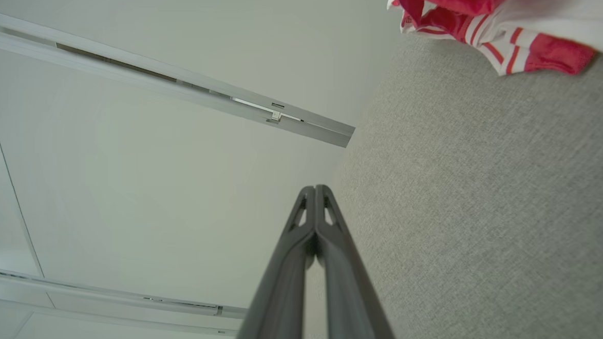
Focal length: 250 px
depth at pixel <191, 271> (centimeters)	107.9
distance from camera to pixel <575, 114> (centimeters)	12.7
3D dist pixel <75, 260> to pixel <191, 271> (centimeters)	46.1
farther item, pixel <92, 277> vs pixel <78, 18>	pixel <92, 277>
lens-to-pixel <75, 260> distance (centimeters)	100.7
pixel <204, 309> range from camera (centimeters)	119.5
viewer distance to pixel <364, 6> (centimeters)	59.4
